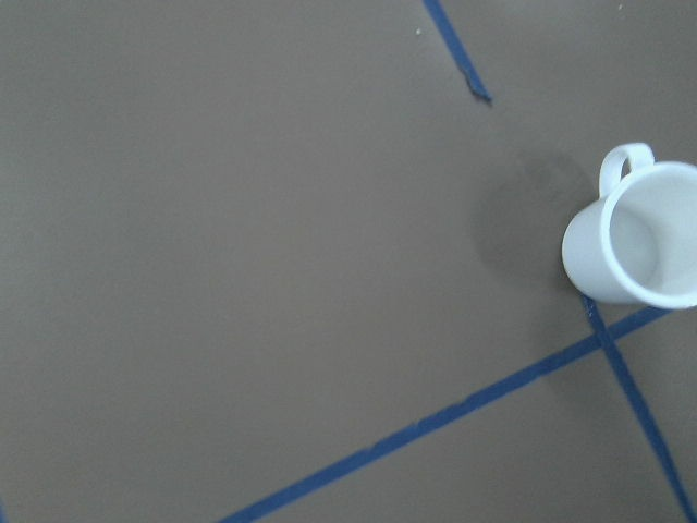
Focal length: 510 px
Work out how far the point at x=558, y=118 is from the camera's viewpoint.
about 349 millimetres
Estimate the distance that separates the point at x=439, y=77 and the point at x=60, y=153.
about 273 millimetres
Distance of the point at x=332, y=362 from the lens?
about 334 millimetres
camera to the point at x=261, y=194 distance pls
about 349 millimetres
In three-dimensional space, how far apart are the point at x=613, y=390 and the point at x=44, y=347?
about 379 millimetres
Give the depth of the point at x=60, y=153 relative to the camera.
about 357 millimetres
